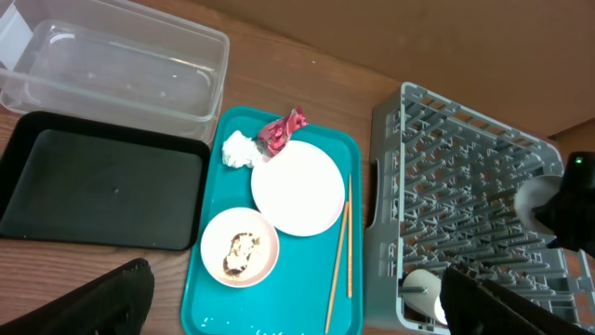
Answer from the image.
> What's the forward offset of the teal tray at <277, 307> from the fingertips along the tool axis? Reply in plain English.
The approach-axis offset between the TCP and the teal tray at <277, 307> is 27.2 centimetres.
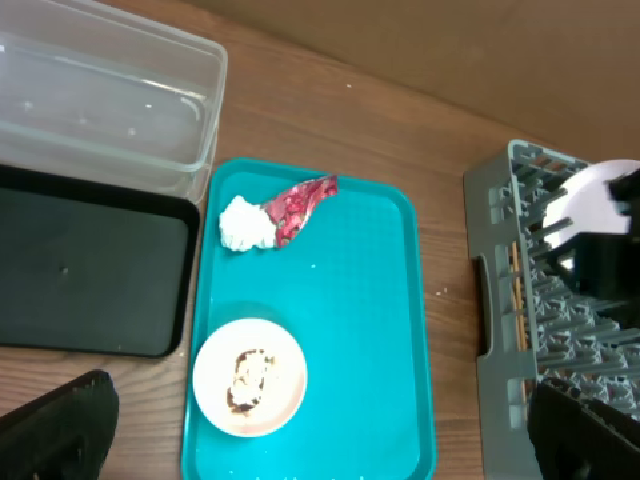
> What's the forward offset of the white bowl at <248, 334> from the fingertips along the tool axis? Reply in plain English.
The approach-axis offset between the TCP and the white bowl at <248, 334> is 31.7 centimetres.
